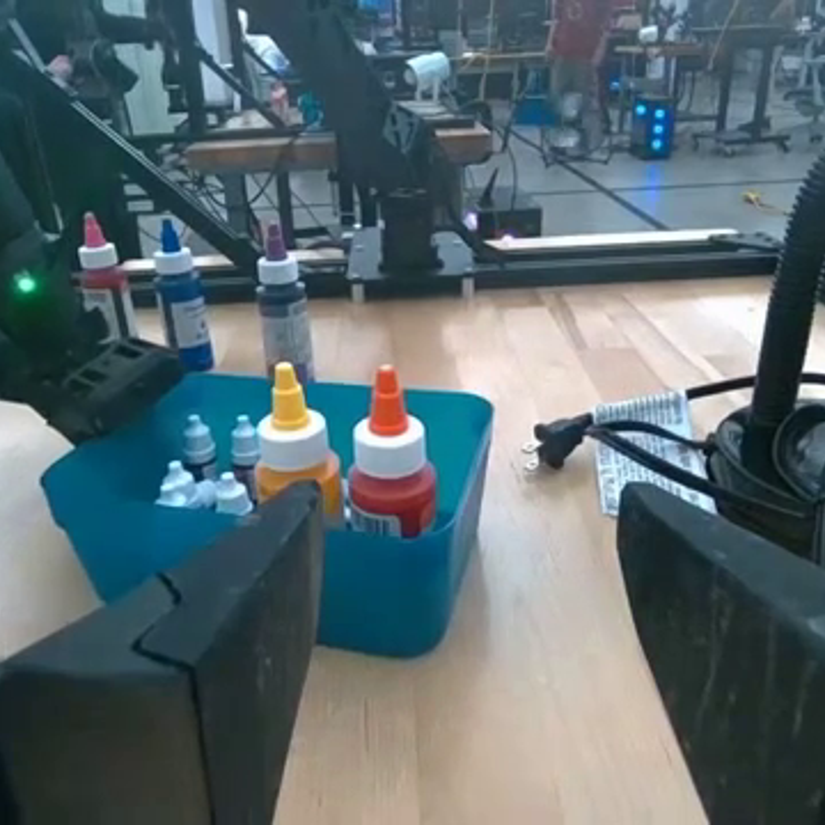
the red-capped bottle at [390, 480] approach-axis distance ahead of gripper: 15.0cm
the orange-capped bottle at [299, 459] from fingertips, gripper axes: 5.0cm left, then 5.9cm down, then 16.1cm forward
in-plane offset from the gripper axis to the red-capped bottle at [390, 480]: 1.6cm left, then 6.2cm down
